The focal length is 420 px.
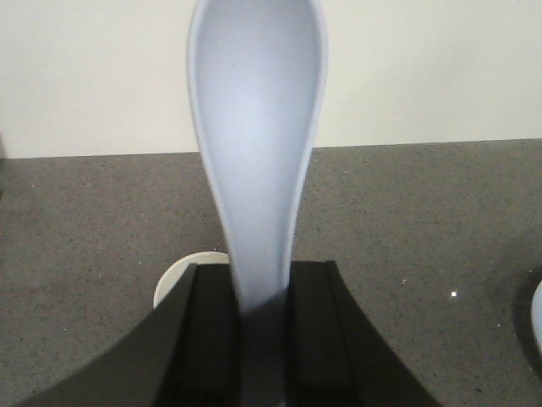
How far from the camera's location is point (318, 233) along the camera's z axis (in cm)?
57.4

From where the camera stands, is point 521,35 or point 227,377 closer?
point 227,377

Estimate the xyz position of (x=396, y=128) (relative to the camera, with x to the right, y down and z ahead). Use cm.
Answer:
(22.3, -9.8, 70.1)

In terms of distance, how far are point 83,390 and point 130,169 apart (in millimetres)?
639

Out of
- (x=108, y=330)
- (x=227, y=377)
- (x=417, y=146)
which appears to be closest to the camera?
(x=227, y=377)

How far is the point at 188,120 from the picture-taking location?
2.149 ft

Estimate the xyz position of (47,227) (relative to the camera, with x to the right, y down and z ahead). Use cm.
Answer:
(-29.6, 5.6, 57.9)

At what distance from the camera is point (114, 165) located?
0.68 meters

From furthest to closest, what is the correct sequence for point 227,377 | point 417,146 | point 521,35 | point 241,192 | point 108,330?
point 417,146
point 521,35
point 108,330
point 241,192
point 227,377

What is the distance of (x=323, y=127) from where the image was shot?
0.69 metres

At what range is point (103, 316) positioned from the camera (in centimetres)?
48.2

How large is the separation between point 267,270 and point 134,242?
1.632 feet

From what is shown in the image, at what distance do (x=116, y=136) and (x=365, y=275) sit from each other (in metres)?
0.43

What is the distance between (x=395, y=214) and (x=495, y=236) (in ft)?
0.43

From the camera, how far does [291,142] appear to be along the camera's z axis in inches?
4.07

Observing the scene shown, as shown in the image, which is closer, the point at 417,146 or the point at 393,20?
the point at 393,20

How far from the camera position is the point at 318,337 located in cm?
8.1

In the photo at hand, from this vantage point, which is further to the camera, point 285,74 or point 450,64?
point 450,64

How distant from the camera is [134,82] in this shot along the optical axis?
0.61 m

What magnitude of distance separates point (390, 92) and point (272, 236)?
60.7 centimetres

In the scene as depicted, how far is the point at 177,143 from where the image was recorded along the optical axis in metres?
0.69

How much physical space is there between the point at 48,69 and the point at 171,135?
19.2cm

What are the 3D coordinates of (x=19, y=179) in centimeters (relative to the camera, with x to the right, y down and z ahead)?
(-37.6, -1.2, 65.0)
